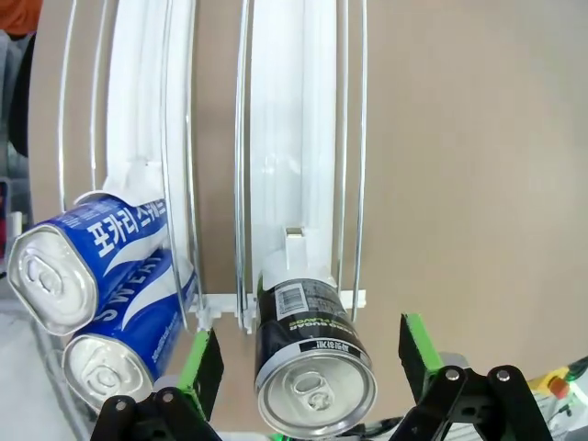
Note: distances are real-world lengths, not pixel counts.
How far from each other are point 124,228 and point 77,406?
1748 millimetres

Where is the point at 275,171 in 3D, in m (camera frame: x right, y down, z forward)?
(-0.015, -0.041, 0.250)

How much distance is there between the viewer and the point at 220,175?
0.820 ft

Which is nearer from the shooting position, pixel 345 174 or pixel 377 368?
pixel 345 174

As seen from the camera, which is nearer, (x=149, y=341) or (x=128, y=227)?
(x=149, y=341)

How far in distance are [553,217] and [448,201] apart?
15.0cm

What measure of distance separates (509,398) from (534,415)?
0.034ft

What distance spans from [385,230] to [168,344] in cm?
19.1

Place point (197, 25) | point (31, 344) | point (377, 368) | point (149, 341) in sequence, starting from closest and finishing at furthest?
point (149, 341) < point (197, 25) < point (377, 368) < point (31, 344)

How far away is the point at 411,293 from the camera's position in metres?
0.291

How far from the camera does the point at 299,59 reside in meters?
0.234

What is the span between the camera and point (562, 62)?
0.829ft

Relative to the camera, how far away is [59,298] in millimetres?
120

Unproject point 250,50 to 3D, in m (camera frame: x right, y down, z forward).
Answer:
(-0.034, -0.135, 0.232)

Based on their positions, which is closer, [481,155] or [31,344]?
[481,155]

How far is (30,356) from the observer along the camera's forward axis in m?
1.088

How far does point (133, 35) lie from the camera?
0.707ft

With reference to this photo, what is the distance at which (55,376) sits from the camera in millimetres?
1200

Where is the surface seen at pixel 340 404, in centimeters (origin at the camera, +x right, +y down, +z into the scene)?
(2.1, 8.2, 13.8)

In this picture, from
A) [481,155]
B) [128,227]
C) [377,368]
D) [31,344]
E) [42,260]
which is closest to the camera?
[42,260]

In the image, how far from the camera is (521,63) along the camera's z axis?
0.821ft

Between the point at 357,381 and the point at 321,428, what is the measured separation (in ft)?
0.105

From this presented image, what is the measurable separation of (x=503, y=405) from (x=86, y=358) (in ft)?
0.552
